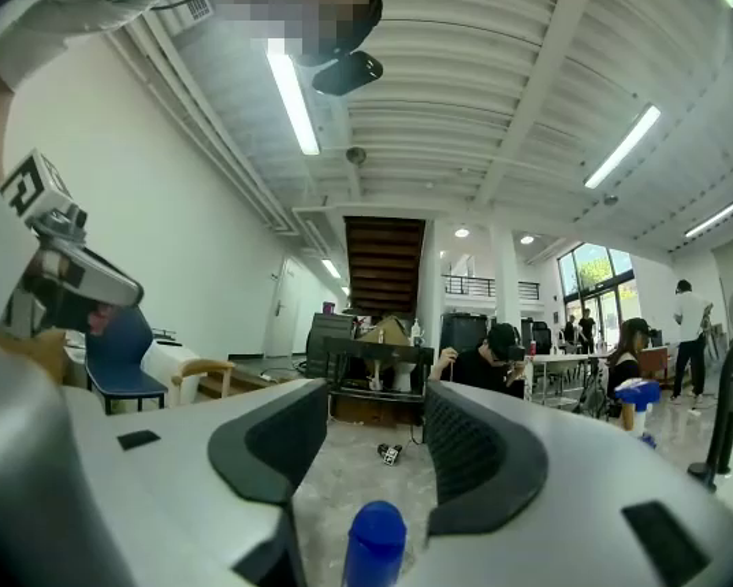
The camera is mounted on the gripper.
Please tell me the depth of the surface at (372, 320) as seen from the camera. Answer in metres.

3.39

Please tell me the depth of the surface at (531, 118) as seen from the camera. Answer in metres.

1.09

Please tell me the depth of the surface at (335, 205) as seen from the camera. Answer in metres.

2.74

Please tell me the depth of the surface at (338, 200) as seen from the camera. Answer in metres.

2.82

Please tell me the depth of the surface at (307, 170) as seen from the camera. Answer in metres.

2.24

Please tell me the depth of the surface at (345, 189) as seen from the camera. Answer in metres.

2.72

